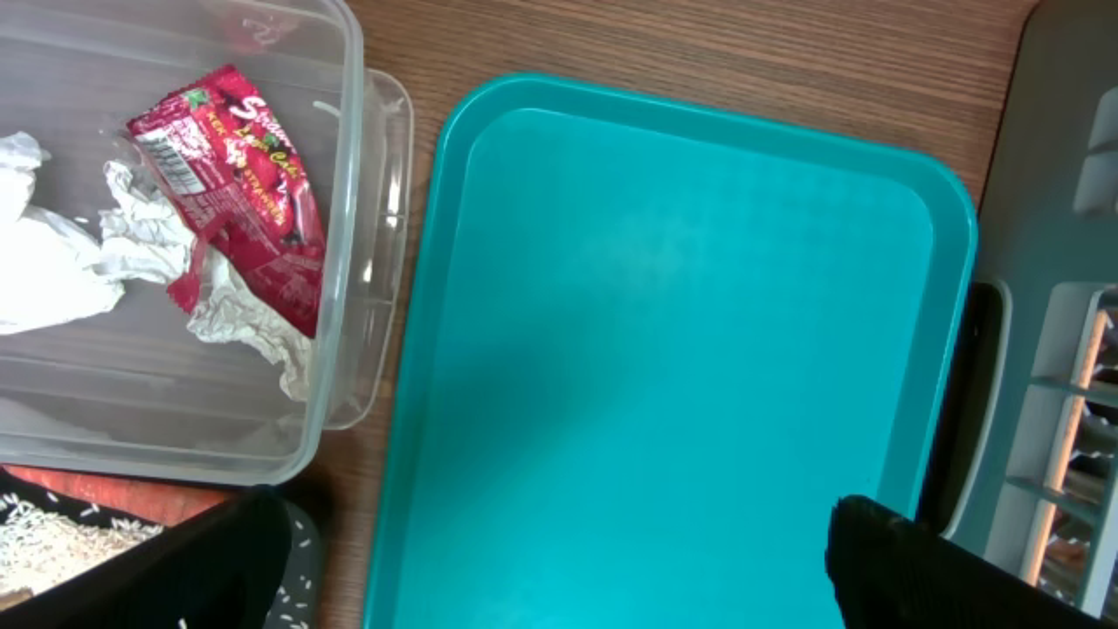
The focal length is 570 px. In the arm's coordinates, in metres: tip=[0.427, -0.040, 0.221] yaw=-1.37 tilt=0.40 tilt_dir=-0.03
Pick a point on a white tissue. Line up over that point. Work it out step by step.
White tissue: pixel (56, 290)
Where the gripper would land: (521, 350)
Gap right in the picture: about -0.229 m
Gap up in the picture: about 0.032 m
Picture right, in the arm's axes = (cos(yaw), sin(yaw)) = (cos(-1.37), sin(-1.37)) = (0.199, -0.980)
Picture up, in the arm's axes = (-sin(yaw), cos(yaw)) = (0.980, 0.199)
Move = gap right * picture right + gap up * picture up = -0.229 * (0.199, -0.980) + 0.032 * (0.980, 0.199) = (-0.014, 0.231) m
Goal = tip + move = (0.427, -0.040) + (-0.014, 0.231) = (0.413, 0.191) m
Distance to move = sqrt((-0.014)^2 + 0.231^2) = 0.231 m
Lined up to begin with (within 0.02 m)? 0.231 >= 0.02, so no
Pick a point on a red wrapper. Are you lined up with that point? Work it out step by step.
Red wrapper: pixel (212, 138)
Where the gripper would land: (521, 350)
Gap right in the picture: about -0.150 m
Gap up in the picture: about 0.107 m
Picture right, in the arm's axes = (cos(yaw), sin(yaw)) = (cos(-1.37), sin(-1.37)) = (0.199, -0.980)
Picture up, in the arm's axes = (-sin(yaw), cos(yaw)) = (0.980, 0.199)
Move = gap right * picture right + gap up * picture up = -0.150 * (0.199, -0.980) + 0.107 * (0.980, 0.199) = (0.075, 0.168) m
Goal = tip + move = (0.427, -0.040) + (0.075, 0.168) = (0.502, 0.128) m
Distance to move = sqrt(0.075^2 + 0.168^2) = 0.184 m
Lined up (within 0.02 m)? 0.184 >= 0.02, so no
